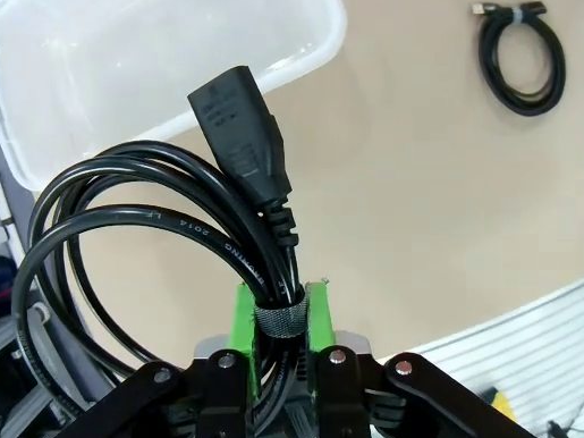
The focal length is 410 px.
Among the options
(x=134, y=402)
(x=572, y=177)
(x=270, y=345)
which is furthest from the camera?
(x=572, y=177)

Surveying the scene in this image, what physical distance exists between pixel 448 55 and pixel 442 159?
0.375 ft

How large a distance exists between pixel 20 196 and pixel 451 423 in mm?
1719

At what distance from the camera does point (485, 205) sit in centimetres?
43.0

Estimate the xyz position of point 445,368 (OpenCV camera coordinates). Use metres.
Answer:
(0.259, 0.254, 0.635)

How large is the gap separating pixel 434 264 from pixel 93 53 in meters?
0.454

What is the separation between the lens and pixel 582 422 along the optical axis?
0.666m

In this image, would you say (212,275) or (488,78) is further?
(212,275)

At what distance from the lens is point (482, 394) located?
25.49 inches

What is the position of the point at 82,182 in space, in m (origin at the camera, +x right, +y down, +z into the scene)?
(-0.076, -0.013, 0.136)

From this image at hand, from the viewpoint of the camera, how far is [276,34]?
1.280 ft

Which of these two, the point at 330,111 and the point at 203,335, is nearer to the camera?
the point at 330,111

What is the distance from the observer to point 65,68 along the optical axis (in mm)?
399

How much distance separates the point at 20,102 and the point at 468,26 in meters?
0.483

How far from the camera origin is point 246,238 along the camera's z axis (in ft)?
0.420

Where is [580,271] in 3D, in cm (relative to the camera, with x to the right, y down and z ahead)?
(37.5, 7.2, 44.2)

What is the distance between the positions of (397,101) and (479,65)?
0.346 ft

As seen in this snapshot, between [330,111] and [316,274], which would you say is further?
[316,274]

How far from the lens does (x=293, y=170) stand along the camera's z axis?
0.430m

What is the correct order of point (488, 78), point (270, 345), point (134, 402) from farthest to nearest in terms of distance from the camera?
point (488, 78) → point (270, 345) → point (134, 402)

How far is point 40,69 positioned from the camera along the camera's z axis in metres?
0.378

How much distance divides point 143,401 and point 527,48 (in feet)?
1.610

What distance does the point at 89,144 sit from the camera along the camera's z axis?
0.421 metres
